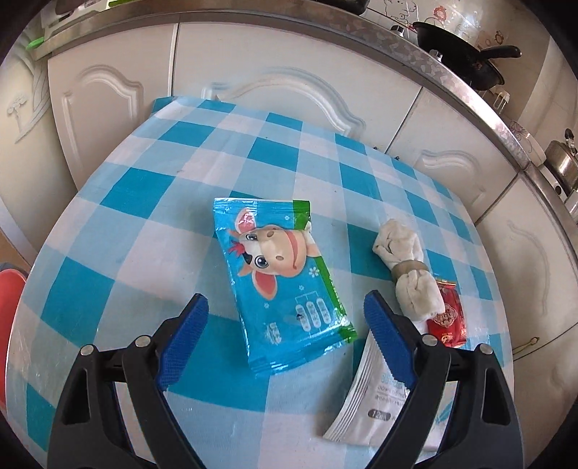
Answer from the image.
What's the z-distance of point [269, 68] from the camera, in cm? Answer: 26.8
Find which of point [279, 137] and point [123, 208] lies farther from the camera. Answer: point [279, 137]
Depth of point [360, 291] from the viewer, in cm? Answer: 16.7
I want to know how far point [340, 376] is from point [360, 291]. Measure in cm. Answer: 7.0
